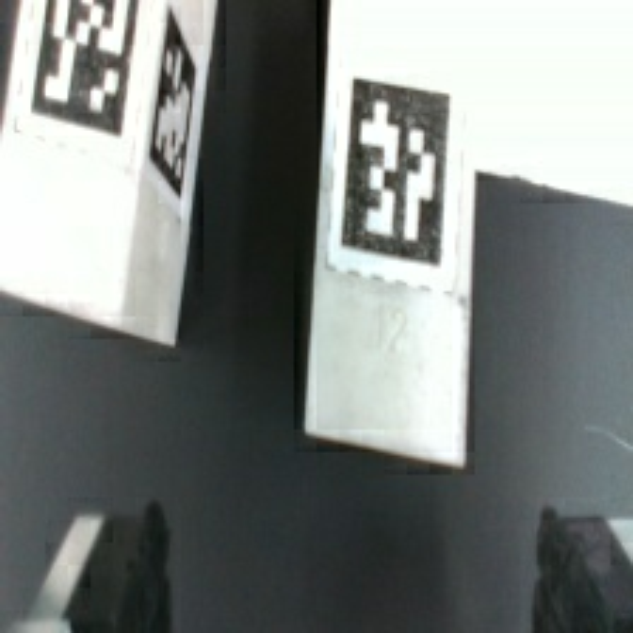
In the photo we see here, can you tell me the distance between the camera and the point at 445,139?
8.7 centimetres

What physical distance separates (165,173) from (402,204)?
0.174 feet

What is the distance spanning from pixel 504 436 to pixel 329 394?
0.174 ft

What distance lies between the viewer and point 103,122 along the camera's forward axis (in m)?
0.090

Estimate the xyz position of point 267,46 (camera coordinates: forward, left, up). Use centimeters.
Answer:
(12.1, 1.5, 4.0)

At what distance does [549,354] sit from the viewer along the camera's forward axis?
4.45 inches

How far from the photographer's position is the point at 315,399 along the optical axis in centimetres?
8.5

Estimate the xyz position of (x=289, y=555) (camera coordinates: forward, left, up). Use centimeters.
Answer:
(11.3, 0.8, -3.5)

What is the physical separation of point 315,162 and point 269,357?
0.103 ft

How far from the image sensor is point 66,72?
0.298 feet

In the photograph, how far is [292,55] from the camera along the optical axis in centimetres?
12.1

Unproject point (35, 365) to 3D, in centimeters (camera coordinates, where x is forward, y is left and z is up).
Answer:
(11.8, 7.6, -0.8)

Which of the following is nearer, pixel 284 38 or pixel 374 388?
pixel 374 388

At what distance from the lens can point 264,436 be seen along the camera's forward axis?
115 millimetres

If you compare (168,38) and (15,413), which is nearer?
(168,38)

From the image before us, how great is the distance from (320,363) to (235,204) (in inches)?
1.80

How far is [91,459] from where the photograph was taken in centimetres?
11.6

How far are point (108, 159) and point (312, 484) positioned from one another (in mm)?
63

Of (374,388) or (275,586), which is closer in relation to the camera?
(374,388)

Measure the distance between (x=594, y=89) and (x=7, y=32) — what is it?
0.525 ft

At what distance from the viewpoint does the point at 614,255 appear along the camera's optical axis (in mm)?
114
